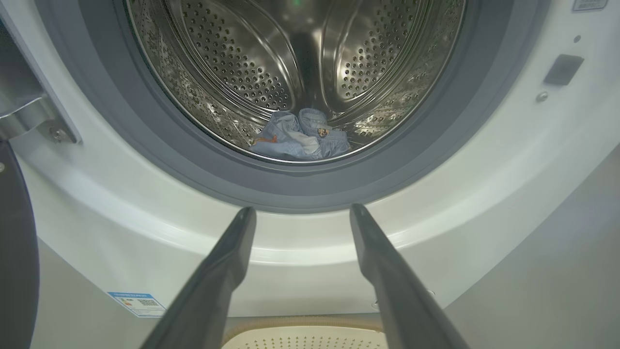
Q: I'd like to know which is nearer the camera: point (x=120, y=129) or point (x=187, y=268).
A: point (x=120, y=129)
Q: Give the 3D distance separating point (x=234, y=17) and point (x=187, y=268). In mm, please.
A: 418 mm
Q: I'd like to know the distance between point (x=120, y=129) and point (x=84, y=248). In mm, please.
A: 166 mm
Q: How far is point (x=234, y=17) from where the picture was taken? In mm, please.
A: 429 mm
